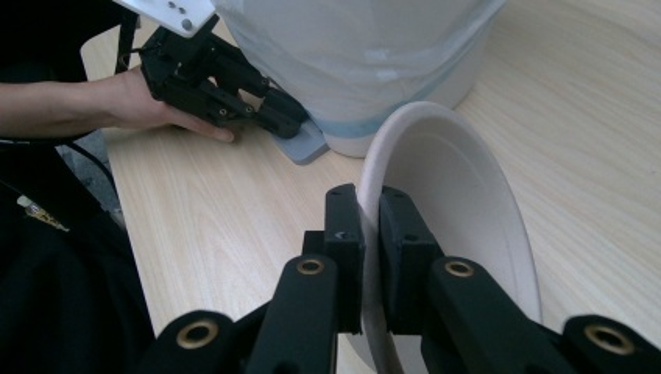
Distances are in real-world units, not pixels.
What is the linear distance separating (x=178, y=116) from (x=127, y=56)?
0.077 metres

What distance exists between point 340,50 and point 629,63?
0.301 m

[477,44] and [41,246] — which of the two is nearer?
[477,44]

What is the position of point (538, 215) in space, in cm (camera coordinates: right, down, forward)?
(15.8, 2.2, 25.5)

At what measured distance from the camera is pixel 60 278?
0.327 m

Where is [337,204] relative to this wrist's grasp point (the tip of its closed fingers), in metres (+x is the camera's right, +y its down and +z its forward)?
(-0.007, -0.002, -0.018)

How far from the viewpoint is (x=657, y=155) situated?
0.263 metres

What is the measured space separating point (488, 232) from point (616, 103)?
0.719ft

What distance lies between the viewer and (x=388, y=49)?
192 mm

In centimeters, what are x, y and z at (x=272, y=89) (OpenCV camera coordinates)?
(-5.3, -8.9, 30.9)

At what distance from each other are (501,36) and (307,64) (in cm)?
26.6

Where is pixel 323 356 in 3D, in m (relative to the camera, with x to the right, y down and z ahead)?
(-0.001, 0.024, 0.048)

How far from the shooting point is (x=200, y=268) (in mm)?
282

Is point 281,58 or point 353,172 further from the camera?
point 353,172

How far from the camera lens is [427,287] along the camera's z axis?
0.072m

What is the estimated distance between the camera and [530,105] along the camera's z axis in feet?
1.009

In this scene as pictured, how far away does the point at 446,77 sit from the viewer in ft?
0.852

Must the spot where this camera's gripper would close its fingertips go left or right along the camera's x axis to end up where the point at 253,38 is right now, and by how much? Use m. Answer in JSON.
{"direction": "left", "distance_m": 0.056}

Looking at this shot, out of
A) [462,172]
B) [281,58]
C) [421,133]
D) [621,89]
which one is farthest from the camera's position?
[621,89]

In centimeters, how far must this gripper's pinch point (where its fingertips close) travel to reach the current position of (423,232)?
3.7

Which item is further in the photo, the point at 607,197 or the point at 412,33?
the point at 607,197

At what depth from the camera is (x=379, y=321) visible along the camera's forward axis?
0.084 metres

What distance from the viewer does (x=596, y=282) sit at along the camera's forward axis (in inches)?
8.87

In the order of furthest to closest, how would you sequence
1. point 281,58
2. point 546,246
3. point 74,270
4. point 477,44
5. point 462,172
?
1. point 74,270
2. point 477,44
3. point 546,246
4. point 281,58
5. point 462,172

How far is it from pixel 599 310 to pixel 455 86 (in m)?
0.192

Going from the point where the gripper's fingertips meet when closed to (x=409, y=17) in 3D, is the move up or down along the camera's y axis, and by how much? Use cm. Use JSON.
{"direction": "up", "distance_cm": 9.6}
